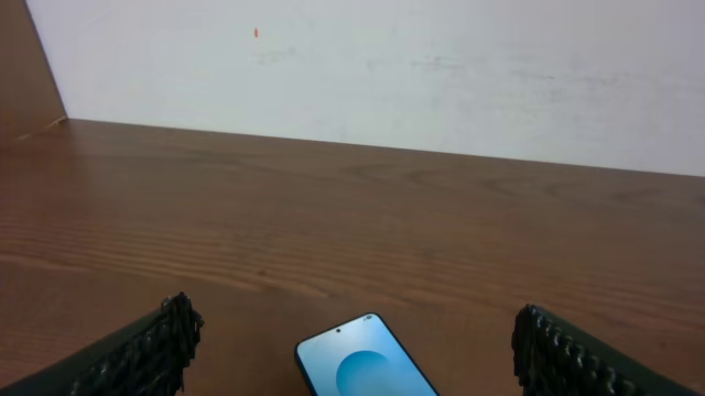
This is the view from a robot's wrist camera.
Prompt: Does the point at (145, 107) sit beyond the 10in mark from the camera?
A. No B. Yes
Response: B

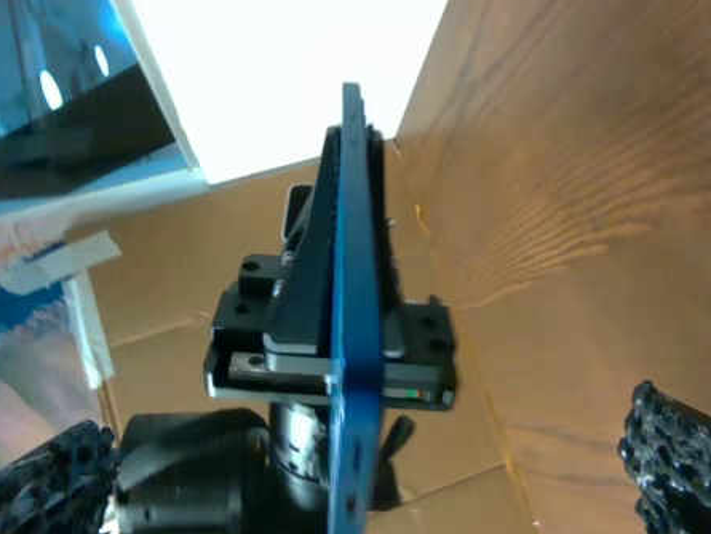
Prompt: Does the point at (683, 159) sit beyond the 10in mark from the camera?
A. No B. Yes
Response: B

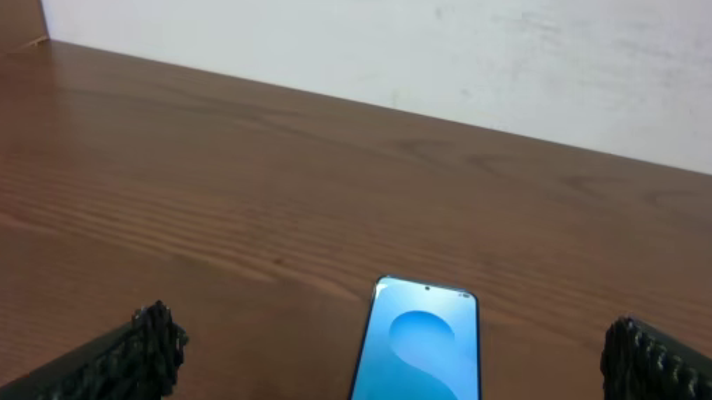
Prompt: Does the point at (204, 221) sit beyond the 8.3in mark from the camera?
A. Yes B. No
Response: A

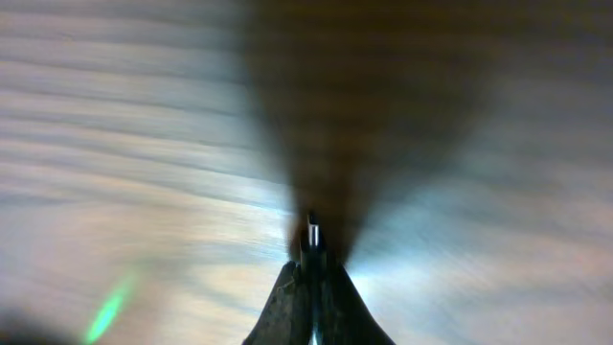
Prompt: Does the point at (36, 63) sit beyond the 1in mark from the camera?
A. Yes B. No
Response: A

